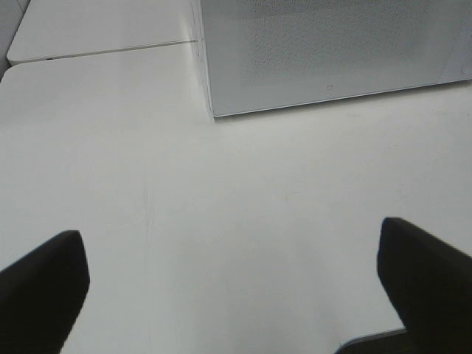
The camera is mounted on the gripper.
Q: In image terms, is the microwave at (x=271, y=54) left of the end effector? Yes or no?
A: no
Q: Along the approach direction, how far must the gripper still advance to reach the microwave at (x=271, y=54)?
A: 14.8 inches
